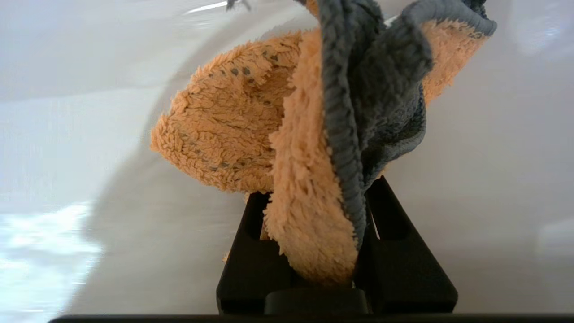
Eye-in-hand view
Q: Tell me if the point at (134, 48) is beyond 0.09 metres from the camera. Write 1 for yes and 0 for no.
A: 1
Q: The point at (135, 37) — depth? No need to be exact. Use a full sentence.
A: The distance between the lens and the point at (135, 37) is 13 centimetres.
